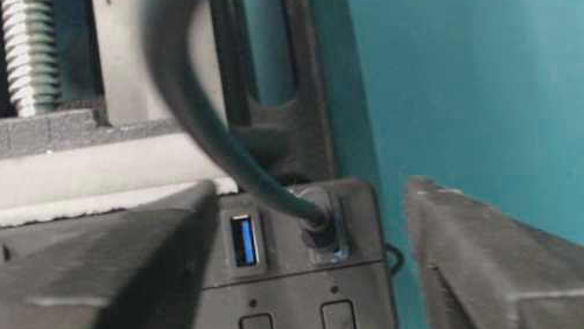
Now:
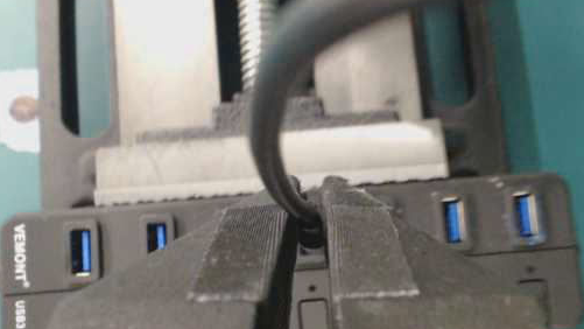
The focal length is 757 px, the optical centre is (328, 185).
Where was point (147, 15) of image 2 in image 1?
out of view
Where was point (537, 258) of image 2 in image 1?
[341, 276]
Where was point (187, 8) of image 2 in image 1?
out of view
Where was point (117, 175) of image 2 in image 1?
out of view
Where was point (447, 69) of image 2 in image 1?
[271, 62]
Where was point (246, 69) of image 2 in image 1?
[13, 79]
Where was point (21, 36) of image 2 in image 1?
out of view
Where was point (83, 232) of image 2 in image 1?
out of view
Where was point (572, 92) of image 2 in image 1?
[409, 80]
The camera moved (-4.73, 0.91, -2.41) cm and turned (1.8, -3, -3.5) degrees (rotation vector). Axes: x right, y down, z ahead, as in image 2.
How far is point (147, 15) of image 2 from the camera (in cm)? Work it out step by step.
Same point in image 1: out of view, so can't triangulate
Depth ≈ 24.9 cm
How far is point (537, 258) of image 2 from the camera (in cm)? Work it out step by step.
Same point in image 1: (341, 276)
Lens distortion: small
Corrected for the turn = (341, 276) rotated by (-1.8, 3, 3.5) degrees = (374, 302)
Parallax in x = 374 - 537 = -163 px
Pixels from centre = 374 - 328 = 46 px
Depth = (focal length × move right - pixels from centre × move ahead) / parallax = (757 × (-4.73) - 46 × (-2.41)) / (-163) = (-3580.61 - (-110.86)) / (-163) = -3469.75 / (-163) = 21.3 cm
